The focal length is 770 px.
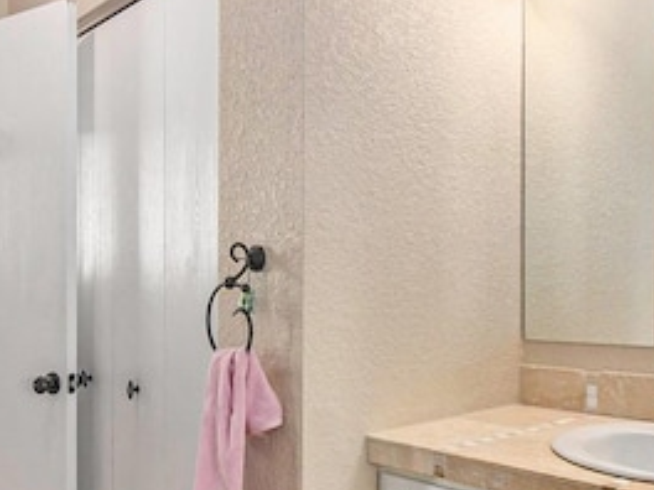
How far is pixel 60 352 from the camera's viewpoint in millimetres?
2212

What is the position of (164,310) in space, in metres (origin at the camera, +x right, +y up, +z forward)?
(-0.44, -0.18, 2.03)

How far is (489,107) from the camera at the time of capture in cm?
200

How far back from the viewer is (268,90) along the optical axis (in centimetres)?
165

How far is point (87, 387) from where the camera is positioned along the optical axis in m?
2.37

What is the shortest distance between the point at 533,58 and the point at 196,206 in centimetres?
96

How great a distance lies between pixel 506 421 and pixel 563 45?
0.97 m

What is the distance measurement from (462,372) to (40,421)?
1278 mm

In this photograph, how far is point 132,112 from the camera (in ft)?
7.25

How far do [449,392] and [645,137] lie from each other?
30.8 inches

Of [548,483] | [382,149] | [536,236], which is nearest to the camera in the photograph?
[548,483]

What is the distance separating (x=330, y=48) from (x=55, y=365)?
4.15ft

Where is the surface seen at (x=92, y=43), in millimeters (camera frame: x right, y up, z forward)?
(-735, 625, 2414)

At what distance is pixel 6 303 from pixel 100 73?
2.56 feet

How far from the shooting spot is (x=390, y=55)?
5.72 feet

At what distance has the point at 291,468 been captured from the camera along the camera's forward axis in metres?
1.55

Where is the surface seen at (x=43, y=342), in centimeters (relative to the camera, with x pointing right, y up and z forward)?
(-86, -30, 226)

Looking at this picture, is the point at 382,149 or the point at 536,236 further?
the point at 536,236

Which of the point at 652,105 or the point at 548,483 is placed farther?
the point at 652,105

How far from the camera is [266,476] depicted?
1.62 m

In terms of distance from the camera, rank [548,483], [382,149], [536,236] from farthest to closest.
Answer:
[536,236] → [382,149] → [548,483]

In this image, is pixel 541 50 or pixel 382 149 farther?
pixel 541 50

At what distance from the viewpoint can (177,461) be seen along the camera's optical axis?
194 cm
